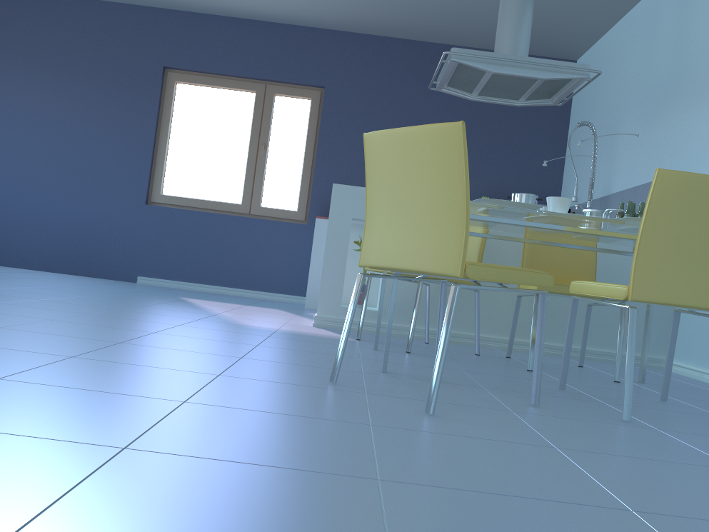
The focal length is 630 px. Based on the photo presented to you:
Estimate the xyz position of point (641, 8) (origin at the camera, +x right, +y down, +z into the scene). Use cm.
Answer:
(203, -182, 448)

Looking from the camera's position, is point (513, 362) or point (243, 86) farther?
point (243, 86)

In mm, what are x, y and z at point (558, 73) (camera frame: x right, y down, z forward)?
(1148, -1084, 3559)

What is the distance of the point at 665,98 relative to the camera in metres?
3.95

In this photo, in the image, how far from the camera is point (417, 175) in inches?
63.0

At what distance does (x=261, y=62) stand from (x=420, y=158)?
454 centimetres

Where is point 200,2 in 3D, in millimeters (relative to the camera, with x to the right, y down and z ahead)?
(-1334, -2290, 5492)

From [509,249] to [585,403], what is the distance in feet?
5.41

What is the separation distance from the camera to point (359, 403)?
1522 mm

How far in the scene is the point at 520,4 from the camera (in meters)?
3.76

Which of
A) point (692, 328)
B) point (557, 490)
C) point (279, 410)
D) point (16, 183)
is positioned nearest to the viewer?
point (557, 490)

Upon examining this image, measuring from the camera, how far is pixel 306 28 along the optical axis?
5736 mm

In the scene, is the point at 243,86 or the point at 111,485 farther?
the point at 243,86

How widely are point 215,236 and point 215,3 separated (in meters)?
2.02

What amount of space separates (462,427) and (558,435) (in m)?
0.23

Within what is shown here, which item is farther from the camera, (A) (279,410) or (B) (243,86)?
(B) (243,86)

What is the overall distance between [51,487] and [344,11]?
5.14 m

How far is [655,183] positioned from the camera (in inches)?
68.5

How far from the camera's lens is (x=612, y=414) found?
182cm

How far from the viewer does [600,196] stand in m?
4.81

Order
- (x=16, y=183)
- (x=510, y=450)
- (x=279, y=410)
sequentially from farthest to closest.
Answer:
1. (x=16, y=183)
2. (x=279, y=410)
3. (x=510, y=450)

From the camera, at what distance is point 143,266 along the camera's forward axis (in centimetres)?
569

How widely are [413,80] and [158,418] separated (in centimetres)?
506
